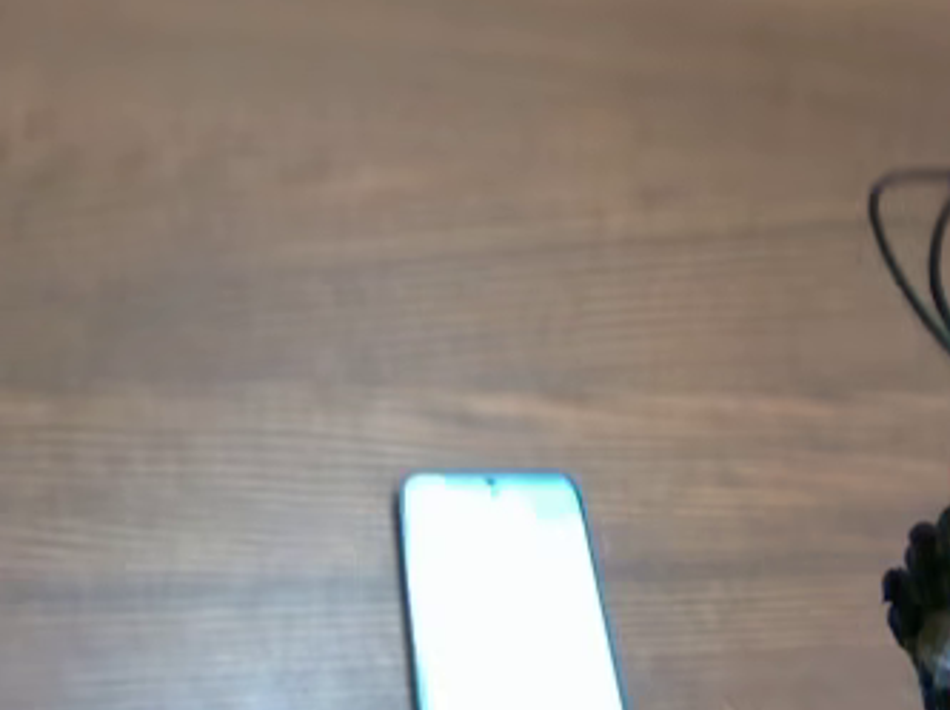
the phone distance to camera = 32.8 cm
the phone up/down from approach axis (gripper frame) = 20.9 cm down
end effector lateral offset to the phone = 4.1 cm right
